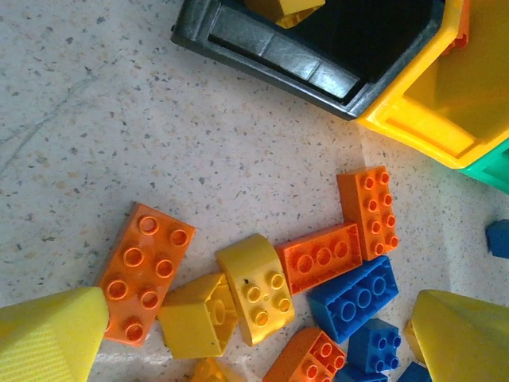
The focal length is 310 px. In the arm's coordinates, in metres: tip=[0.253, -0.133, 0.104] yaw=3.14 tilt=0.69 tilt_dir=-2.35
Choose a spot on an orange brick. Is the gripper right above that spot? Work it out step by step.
Orange brick: at (153, 240)
Going straight down, the gripper lands at: (186, 257)
Offset right in the image ≈ -0.016 m
Offset up in the image ≈ 0.009 m
Image right, in the arm's axes = (cos(yaw), sin(yaw)) = (cos(3.14), sin(3.14)) = (-1.000, 0.002)
Image up, in the arm's axes = (-sin(yaw), cos(yaw)) = (-0.002, -1.000)
Move = offset right × image right + offset up × image up = -0.016 × (-1.000, 0.002) + 0.009 × (-0.002, -1.000) = (0.016, -0.009) m
Target = tip + move = (0.253, -0.133) + (0.016, -0.009) = (0.269, -0.142) m
Distance to move = √(0.016² + (-0.009)²) = 0.018 m
Lined up (within 0.02 m)? 0.018 < 0.02, so yes
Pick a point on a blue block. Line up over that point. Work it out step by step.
Blue block: at (343, 302)
Going straight down, the gripper lands at: (186, 257)
Offset right in the image ≈ 0.105 m
Offset up in the image ≈ -0.040 m
Image right, in the arm's axes = (cos(yaw), sin(yaw)) = (cos(3.14), sin(3.14)) = (-1.000, 0.002)
Image up, in the arm's axes = (-sin(yaw), cos(yaw)) = (-0.002, -1.000)
Move = offset right × image right + offset up × image up = 0.105 × (-1.000, 0.002) + (-0.040) × (-0.002, -1.000) = (-0.105, 0.040) m
Target = tip + move = (0.253, -0.133) + (-0.105, 0.040) = (0.148, -0.093) m
Distance to move = √((-0.105)² + 0.040²) = 0.112 m
Lined up before moving (within 0.02 m)? 0.112 ≥ 0.02, so no
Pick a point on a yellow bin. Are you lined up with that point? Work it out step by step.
Yellow bin: at (439, 101)
Going straight down, the gripper lands at: (186, 257)
Offset right in the image ≈ 0.233 m
Offset up in the image ≈ 0.114 m
Image right, in the arm's axes = (cos(yaw), sin(yaw)) = (cos(3.14), sin(3.14)) = (-1.000, 0.002)
Image up, in the arm's axes = (-sin(yaw), cos(yaw)) = (-0.002, -1.000)
Move = offset right × image right + offset up × image up = 0.233 × (-1.000, 0.002) + 0.114 × (-0.002, -1.000) = (-0.233, -0.114) m
Target = tip + move = (0.253, -0.133) + (-0.233, -0.114) = (0.020, -0.247) m
Distance to move = √((-0.233)² + (-0.114)²) = 0.259 m
Lined up (within 0.02 m)? 0.259 ≥ 0.02, so no
